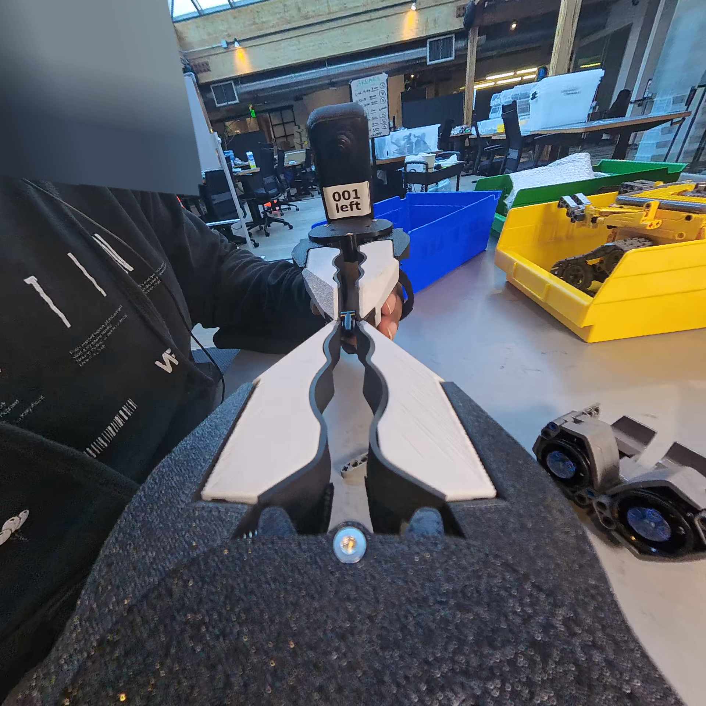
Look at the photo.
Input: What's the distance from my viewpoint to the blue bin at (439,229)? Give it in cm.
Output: It's about 43.4 centimeters away.
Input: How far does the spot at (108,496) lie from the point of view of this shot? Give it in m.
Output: 0.187 meters.
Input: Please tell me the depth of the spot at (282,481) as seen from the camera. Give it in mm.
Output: Looks like 66 millimeters.
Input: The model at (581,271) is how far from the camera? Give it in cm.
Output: Roughly 36.9 centimeters from the viewpoint.
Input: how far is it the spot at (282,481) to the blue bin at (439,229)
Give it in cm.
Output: My estimate is 44.7 centimeters.
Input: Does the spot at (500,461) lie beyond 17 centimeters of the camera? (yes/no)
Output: no
